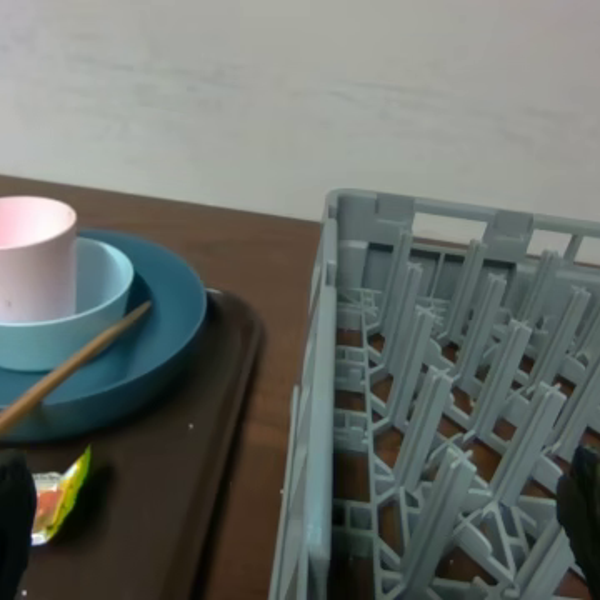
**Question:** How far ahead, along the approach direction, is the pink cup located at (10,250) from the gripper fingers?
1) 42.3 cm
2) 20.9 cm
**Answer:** 2

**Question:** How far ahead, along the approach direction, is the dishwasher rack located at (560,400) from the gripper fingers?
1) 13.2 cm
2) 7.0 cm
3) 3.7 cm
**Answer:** 1

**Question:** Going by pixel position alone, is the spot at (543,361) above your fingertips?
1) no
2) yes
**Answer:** 2

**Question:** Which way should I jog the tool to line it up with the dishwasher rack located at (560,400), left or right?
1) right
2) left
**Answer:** 1

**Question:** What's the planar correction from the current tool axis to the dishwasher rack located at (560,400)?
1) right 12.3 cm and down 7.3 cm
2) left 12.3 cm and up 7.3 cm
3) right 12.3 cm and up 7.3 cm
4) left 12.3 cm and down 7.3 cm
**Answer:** 1

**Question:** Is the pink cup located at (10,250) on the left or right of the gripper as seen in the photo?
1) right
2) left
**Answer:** 2

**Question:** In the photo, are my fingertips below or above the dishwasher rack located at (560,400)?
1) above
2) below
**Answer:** 2

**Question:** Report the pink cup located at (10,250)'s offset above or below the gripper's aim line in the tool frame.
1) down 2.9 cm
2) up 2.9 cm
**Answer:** 1

